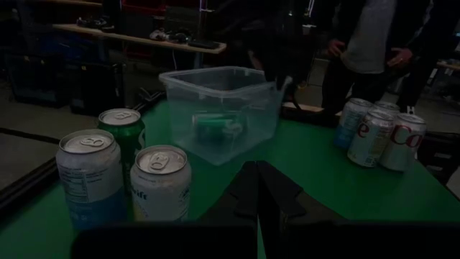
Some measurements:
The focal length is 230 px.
What is the depth gap between the gripper fingertips and the green Sprite can at <120, 121>, along the approach direction only? I need it in cm. A rough figure will do.
20 centimetres.

What lateral offset do the fingertips have to make up to be aligned with the green Sprite can at <120, 121>? I need it in cm. A rough figure will do.
Left: 16 centimetres.

